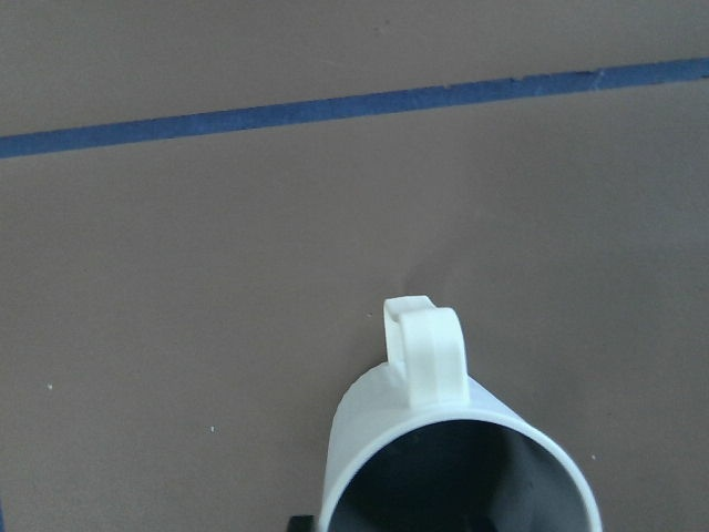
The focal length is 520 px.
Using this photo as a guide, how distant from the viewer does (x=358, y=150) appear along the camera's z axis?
0.24m

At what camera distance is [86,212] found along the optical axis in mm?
243

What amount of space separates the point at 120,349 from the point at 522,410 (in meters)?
0.20

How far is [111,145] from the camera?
242 mm

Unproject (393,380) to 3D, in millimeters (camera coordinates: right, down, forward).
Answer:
(16, 46, 214)

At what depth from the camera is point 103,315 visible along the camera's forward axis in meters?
0.24

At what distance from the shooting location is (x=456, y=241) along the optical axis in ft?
0.81

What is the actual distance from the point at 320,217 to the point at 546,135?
0.374 ft

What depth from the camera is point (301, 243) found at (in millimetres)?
245

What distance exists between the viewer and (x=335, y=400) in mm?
249

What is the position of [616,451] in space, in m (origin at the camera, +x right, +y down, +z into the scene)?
(0.128, 0.089, 0.251)

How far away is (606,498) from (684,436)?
0.159 ft

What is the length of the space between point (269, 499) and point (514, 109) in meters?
0.22

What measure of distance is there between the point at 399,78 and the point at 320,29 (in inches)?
1.70

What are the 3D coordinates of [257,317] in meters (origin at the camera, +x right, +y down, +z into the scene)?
(-0.047, 0.023, 0.247)

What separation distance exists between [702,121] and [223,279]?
0.790ft

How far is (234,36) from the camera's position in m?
0.24

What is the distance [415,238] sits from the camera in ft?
0.81
